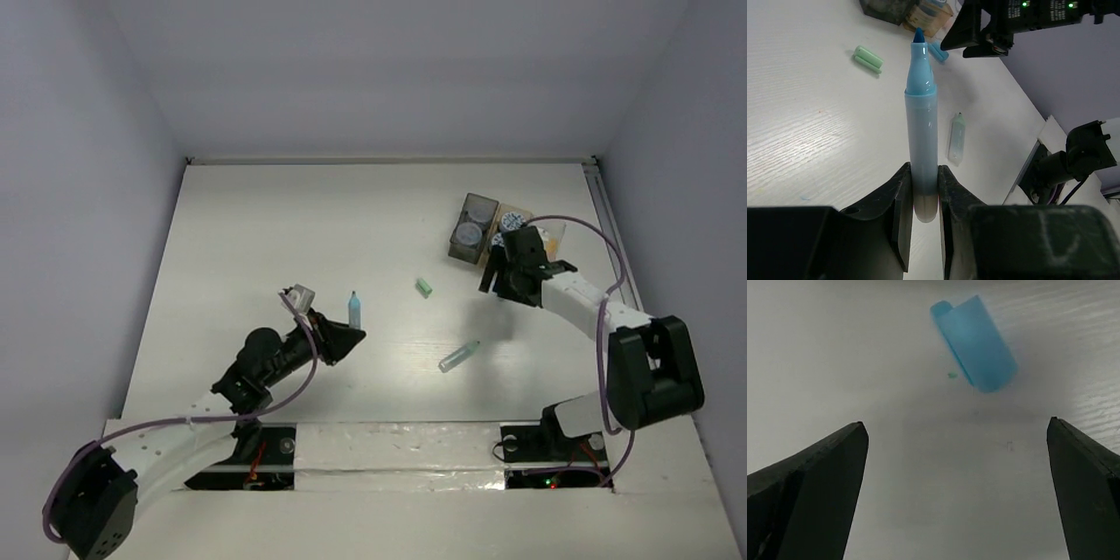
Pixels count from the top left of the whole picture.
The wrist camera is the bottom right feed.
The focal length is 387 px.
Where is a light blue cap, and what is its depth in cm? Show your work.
Pixel: (973, 345)
Edges: (954, 306), (1001, 387)
Apparent span = sqrt((1001 - 954)^2 + (387 - 306)^2) = 94 px
Physical span ≈ 4.1 cm
Distance = focal length * physical span / apparent span = 387 * 4.1 / 94 = 16.9 cm
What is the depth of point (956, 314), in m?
0.16
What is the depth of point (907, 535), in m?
0.21
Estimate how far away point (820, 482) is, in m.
0.10
